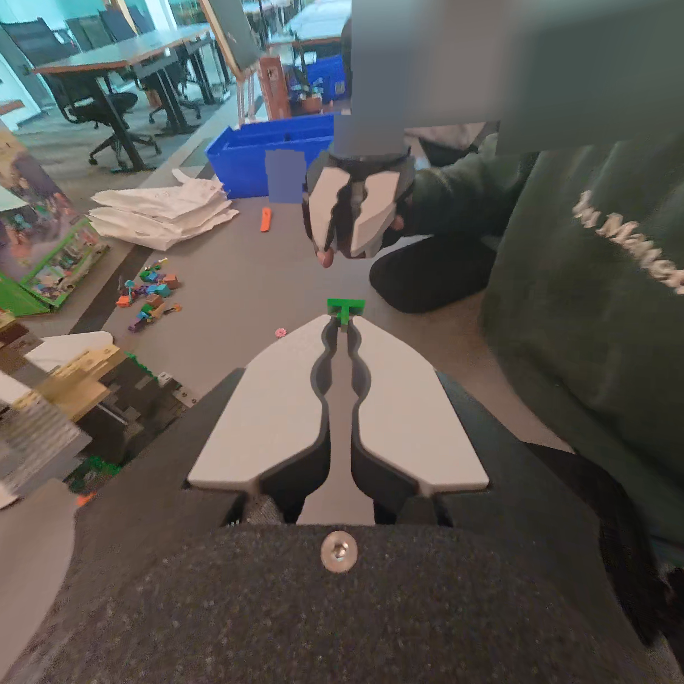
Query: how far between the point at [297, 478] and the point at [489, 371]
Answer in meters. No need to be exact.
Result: approx. 0.32m
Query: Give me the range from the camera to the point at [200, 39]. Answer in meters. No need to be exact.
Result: approx. 3.67m
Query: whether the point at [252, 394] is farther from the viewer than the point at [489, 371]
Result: no
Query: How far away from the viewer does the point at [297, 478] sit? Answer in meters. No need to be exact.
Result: approx. 0.07m
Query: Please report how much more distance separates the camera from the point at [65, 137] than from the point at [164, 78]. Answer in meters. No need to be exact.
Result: approx. 0.66m
